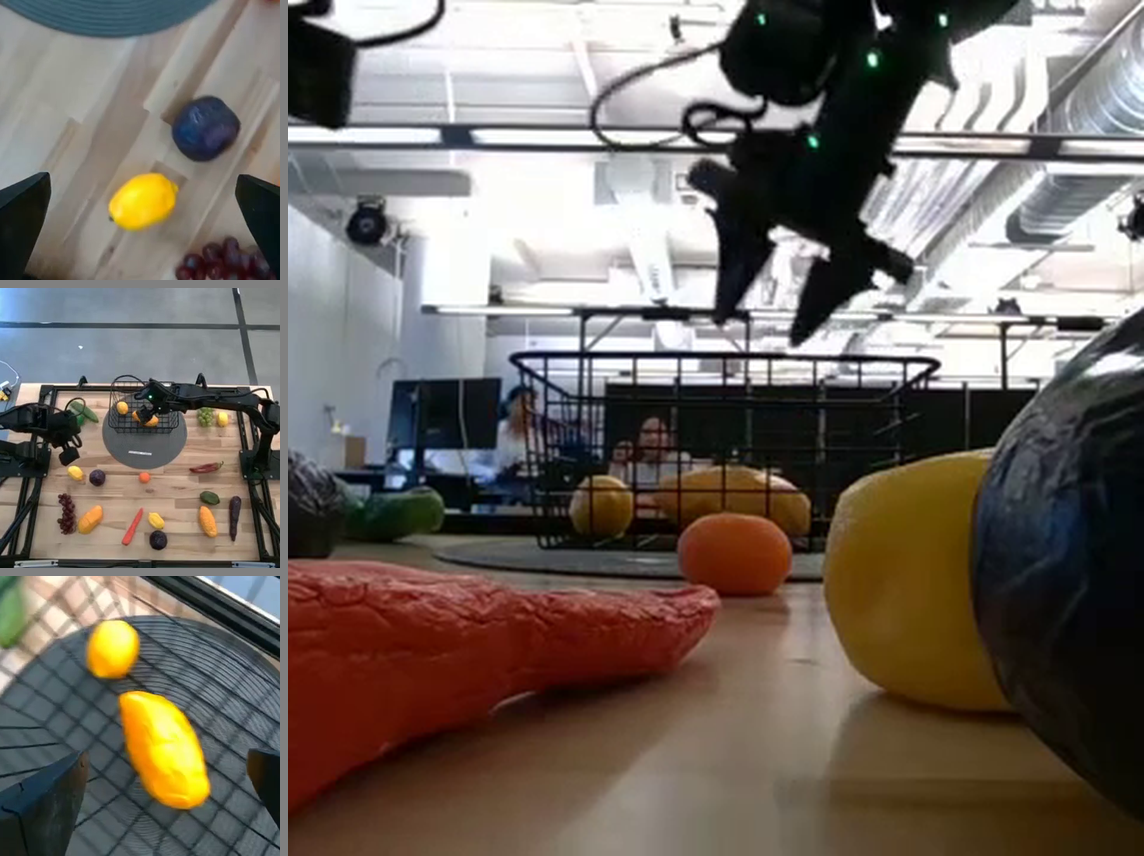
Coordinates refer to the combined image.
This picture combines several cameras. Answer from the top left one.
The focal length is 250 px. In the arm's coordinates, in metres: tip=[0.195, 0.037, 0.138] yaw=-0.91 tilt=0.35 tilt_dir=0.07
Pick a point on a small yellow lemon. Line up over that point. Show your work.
Small yellow lemon: pixel (141, 201)
Going straight down, the gripper lands at: (107, 152)
Gap right in the picture: about 0.027 m
Gap up in the picture: about -0.042 m
Picture right, in the arm's axes = (cos(yaw), sin(yaw)) = (cos(-0.91), sin(-0.91)) = (0.614, -0.790)
Picture up, in the arm's axes = (-sin(yaw), cos(yaw)) = (0.790, 0.614)
Move = gap right * picture right + gap up * picture up = 0.027 * (0.614, -0.790) + (-0.042) * (0.790, 0.614) = (-0.017, -0.047) m
Target = tip + move = (0.195, 0.037) + (-0.017, -0.047) = (0.178, -0.010) m
Distance to move = sqrt((-0.017)^2 + (-0.047)^2) = 0.050 m
Lined up before moving (within 0.02 m)? 0.050 >= 0.02, so no
